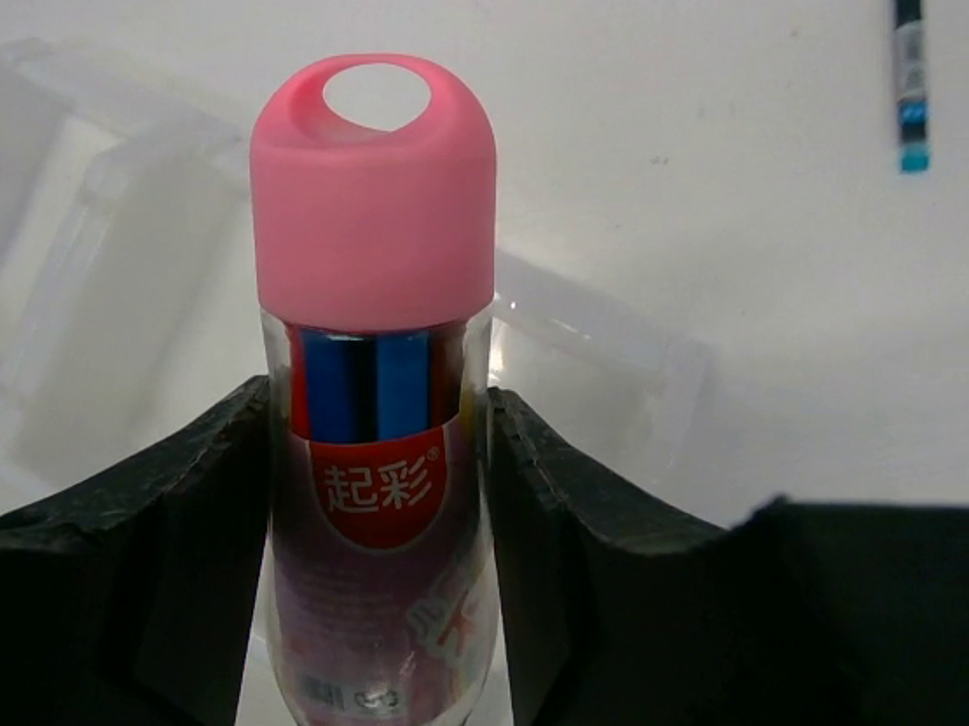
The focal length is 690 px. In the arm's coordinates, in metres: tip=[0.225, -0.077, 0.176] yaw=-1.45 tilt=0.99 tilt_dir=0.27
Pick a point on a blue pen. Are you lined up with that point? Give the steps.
Blue pen: pixel (912, 102)
Where the gripper would land if lowered straight down: (382, 398)
Gap right in the picture ~ 0.179 m
Gap up in the picture ~ 0.119 m
Picture right, in the arm's axes = (cos(yaw), sin(yaw)) = (cos(-1.45), sin(-1.45)) = (0.121, -0.993)
Picture up, in the arm's axes = (-sin(yaw), cos(yaw)) = (0.993, 0.121)
Move = gap right * picture right + gap up * picture up = 0.179 * (0.121, -0.993) + 0.119 * (0.993, 0.121) = (0.140, -0.163) m
Goal = tip + move = (0.225, -0.077) + (0.140, -0.163) = (0.365, -0.240) m
Length of the move = sqrt(0.140**2 + (-0.163)**2) = 0.215 m
Lined up (within 0.02 m)? 0.215 >= 0.02, so no
